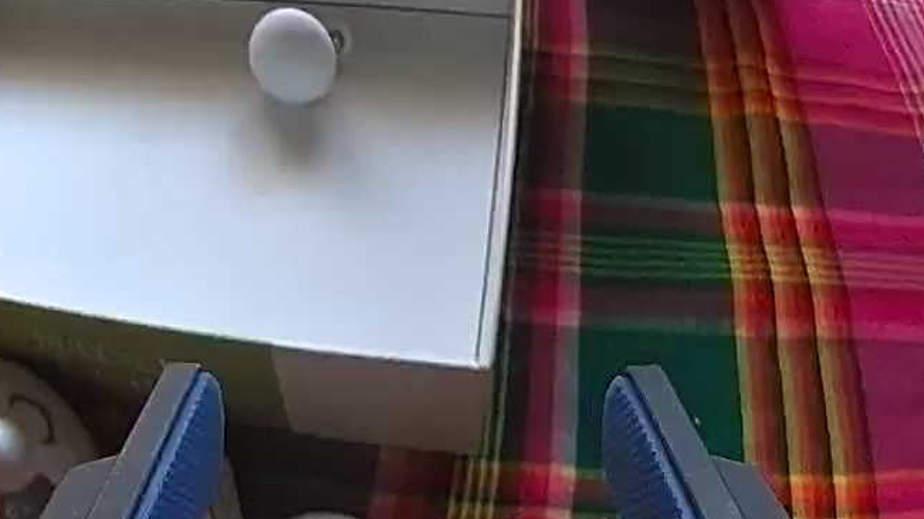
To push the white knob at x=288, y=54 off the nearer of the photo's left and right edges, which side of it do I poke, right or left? Right
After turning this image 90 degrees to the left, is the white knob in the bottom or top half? Bottom
